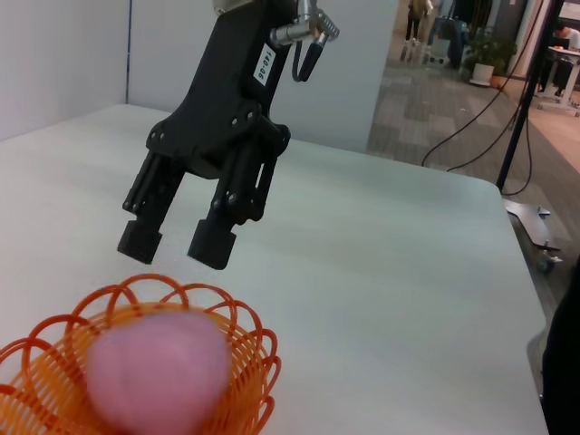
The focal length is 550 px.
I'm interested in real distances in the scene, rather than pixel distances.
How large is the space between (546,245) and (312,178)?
1.521 m

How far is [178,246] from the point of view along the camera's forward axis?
18.41 inches

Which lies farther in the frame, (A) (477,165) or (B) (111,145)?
(A) (477,165)

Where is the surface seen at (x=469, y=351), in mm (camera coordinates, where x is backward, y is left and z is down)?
(-392, -131, 92)

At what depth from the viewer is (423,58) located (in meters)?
4.424

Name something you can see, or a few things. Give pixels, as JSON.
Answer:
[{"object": "peach", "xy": [159, 364]}]

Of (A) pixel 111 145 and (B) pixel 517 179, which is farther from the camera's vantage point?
(B) pixel 517 179

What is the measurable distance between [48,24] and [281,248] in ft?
1.332

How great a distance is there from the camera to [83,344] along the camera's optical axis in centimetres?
28.5

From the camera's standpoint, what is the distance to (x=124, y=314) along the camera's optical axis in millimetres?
306

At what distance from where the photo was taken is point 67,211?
19.65 inches

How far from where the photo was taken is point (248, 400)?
10.78 inches

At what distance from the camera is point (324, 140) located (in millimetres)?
857

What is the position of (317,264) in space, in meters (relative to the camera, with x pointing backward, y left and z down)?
(-0.476, -0.029, 0.038)

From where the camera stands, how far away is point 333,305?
0.418 metres

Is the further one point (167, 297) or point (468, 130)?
point (468, 130)

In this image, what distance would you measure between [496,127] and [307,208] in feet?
10.534

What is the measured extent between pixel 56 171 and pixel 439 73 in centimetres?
473.7
